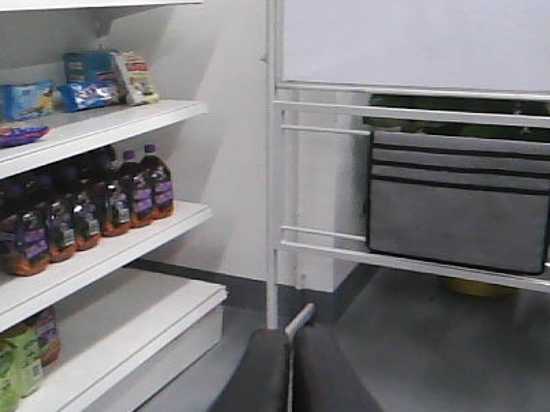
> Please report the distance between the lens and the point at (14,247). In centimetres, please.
146.1
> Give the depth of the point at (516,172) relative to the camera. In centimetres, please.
140.1
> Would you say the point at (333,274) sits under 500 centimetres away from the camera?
Yes
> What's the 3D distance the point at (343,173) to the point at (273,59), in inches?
21.9
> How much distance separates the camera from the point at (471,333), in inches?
82.6
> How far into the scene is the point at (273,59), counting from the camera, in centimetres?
156.2
